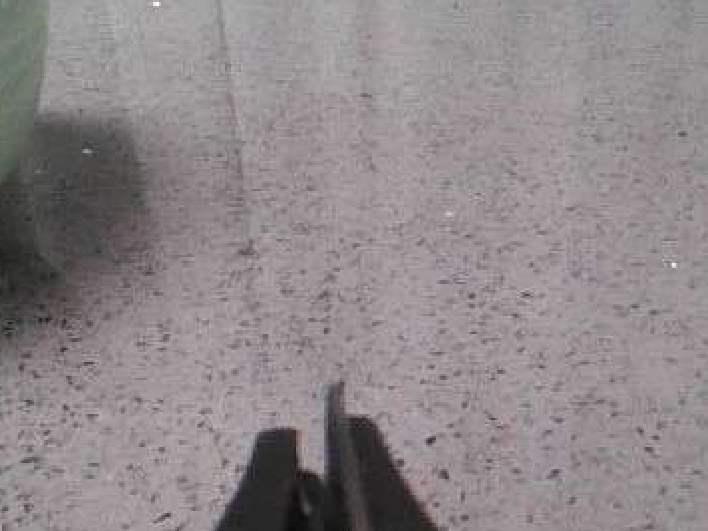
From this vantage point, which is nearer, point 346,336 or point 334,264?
point 346,336

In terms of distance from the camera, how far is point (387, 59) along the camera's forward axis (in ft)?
1.496

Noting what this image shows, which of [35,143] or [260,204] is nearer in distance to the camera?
[260,204]

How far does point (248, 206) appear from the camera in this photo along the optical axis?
1.101 ft

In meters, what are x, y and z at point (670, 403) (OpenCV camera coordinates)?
(0.074, 0.032, 0.239)

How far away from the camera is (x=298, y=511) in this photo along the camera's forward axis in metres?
0.094

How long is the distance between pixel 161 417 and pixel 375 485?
15.3 cm

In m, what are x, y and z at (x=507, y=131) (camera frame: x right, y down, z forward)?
(0.058, -0.051, 0.377)

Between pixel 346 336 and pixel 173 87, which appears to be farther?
pixel 173 87

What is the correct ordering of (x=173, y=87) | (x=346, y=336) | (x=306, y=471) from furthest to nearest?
(x=173, y=87) → (x=346, y=336) → (x=306, y=471)

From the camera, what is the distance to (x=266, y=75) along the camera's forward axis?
446mm

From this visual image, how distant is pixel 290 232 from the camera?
31.9 cm

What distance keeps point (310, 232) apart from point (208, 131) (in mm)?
97

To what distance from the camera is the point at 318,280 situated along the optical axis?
0.293m

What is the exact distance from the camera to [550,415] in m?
0.237

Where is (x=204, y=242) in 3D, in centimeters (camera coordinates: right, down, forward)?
(-4.8, -0.7, 31.5)

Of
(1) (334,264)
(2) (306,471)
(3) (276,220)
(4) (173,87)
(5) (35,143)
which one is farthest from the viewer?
(4) (173,87)

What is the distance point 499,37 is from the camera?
0.473m

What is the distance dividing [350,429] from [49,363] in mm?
170

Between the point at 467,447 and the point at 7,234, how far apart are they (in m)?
0.180

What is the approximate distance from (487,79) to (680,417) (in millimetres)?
224

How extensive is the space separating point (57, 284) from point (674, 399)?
0.580 ft

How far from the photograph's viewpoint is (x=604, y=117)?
384mm
